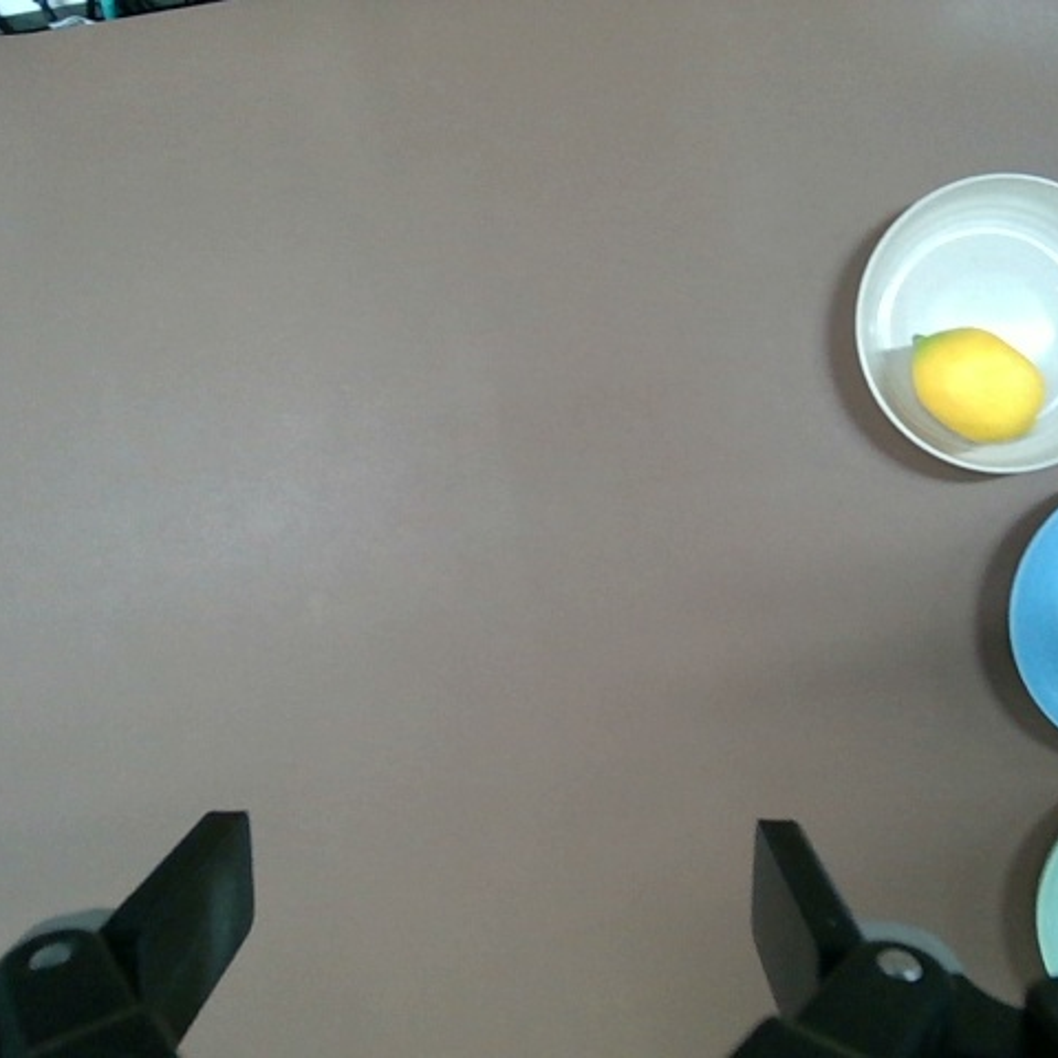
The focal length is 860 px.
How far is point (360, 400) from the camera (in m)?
0.590
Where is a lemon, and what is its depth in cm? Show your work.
Pixel: (975, 384)
Endpoints: (978, 329), (978, 441)
Span in the image = 441 - 329 = 112 px
True span: about 7.1 cm
Depth = focal length * true span / span in the image = 860 * 7.1 / 112 = 54.5 cm
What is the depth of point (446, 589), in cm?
59.3
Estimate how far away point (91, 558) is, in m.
0.594
